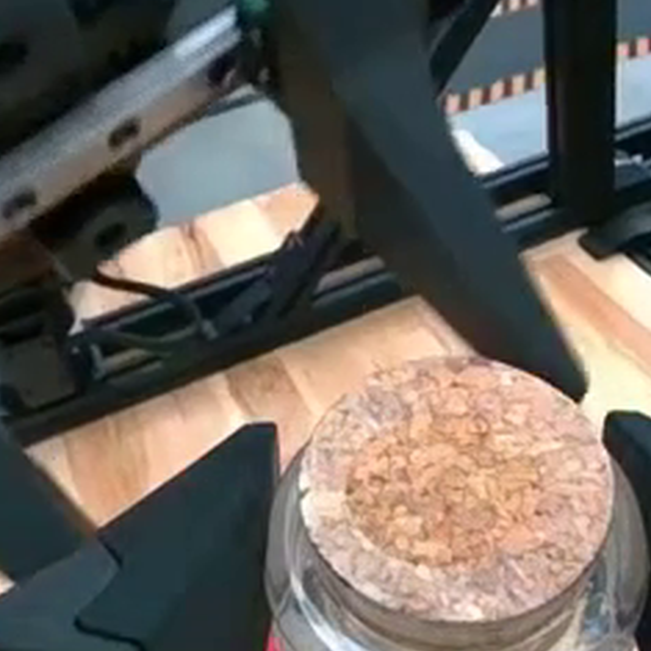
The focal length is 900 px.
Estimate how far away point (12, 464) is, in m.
0.115
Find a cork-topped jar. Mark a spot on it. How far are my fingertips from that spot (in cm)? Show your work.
Where the fingertips would meet: pixel (453, 459), depth ≈ 11.0 cm
Cork-topped jar: pixel (458, 541), depth ≈ 8.0 cm
Forward = object depth - fingertip depth = 8.0 - 11.0 = -3.0 cm
Right of the fingertips ≈ -0.2 cm
Down from the fingertips ≈ 0.2 cm
Straight-line distance = sqrt(forward^2 + right^2 + down^2) = sqrt((-3.0)^2 + (-0.2)^2 + 0.2^2) = 3.0 cm
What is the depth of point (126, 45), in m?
0.144
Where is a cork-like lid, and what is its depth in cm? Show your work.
Position in the image: (458, 486)
Opposite edges: (300, 490), (610, 490)
Span in the image = 610 - 300 = 310 px
True span ≈ 2.9 cm
Depth = focal length * true span / span in the image = 900 * 2.9 / 310 = 8.4 cm
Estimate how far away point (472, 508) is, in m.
0.082
